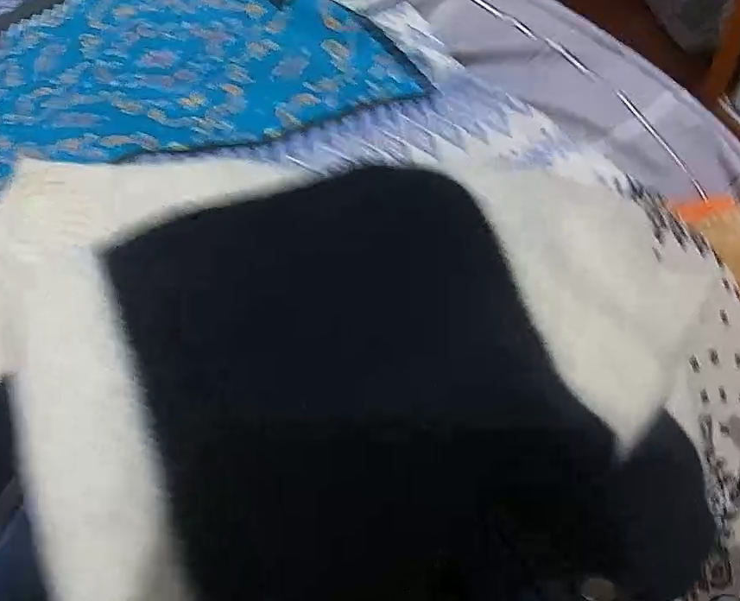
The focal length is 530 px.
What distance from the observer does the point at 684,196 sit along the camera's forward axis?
0.317 meters

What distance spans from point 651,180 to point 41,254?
1.177ft

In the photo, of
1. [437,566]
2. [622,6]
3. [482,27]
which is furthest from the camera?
[622,6]

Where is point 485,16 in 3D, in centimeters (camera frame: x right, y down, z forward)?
(9.9, -21.4, 36.0)

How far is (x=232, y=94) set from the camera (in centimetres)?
28.3

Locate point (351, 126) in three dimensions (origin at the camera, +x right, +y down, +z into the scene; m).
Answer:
(-0.007, -0.092, 0.273)

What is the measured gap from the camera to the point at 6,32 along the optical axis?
32.2 centimetres

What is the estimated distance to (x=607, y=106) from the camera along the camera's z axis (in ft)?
1.097

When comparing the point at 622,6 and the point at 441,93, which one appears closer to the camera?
the point at 441,93

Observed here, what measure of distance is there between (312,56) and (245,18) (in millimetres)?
64

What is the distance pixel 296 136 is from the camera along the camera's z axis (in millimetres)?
265

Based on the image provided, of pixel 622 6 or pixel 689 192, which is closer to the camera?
pixel 689 192

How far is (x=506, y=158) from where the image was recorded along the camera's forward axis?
0.911 ft

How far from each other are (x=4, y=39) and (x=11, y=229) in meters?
0.281

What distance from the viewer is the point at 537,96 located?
1.130 ft

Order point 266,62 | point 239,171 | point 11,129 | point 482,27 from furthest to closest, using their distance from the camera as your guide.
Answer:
point 482,27 → point 266,62 → point 11,129 → point 239,171

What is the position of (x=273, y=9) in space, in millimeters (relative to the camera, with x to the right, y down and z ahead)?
(-56, -201, 322)

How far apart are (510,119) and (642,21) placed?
4.958ft

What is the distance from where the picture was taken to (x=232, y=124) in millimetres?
266

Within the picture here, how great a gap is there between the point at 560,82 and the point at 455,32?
8.5 centimetres

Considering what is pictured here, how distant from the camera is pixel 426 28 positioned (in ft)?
1.187

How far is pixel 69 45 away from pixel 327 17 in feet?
0.645

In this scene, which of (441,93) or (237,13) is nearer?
(441,93)
